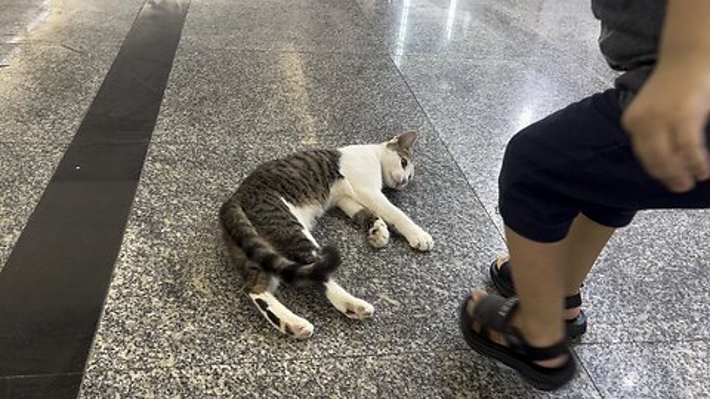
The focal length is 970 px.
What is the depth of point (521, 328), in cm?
143.3
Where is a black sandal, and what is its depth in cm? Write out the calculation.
Position in the image: (516, 345)
Opposite edges: (462, 305), (567, 382)
Size in the image = √((567 − 462)² + (382 − 305)²) = 130 px
True size ≈ 19.6 cm
Depth = focal length × true size / size in the image = 970 × 19.6 / 130 = 146.2 cm
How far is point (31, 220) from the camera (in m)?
1.803
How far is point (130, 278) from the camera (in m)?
1.668
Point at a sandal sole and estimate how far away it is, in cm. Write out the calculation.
Position in the image: (514, 361)
Opposite edges: (459, 325), (564, 384)
Size in the image = √((564 − 459)² + (384 − 325)²) = 120 px
True size ≈ 17.9 cm
Depth = focal length × true size / size in the image = 970 × 17.9 / 120 = 144.7 cm
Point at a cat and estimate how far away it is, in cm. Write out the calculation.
Position in the image: (296, 212)
Opposite edges: (244, 277), (416, 136)
Size in the image = √((416 − 244)² + (277 − 136)²) = 222 px
True size ≈ 41.0 cm
Depth = focal length × true size / size in the image = 970 × 41.0 / 222 = 179.1 cm
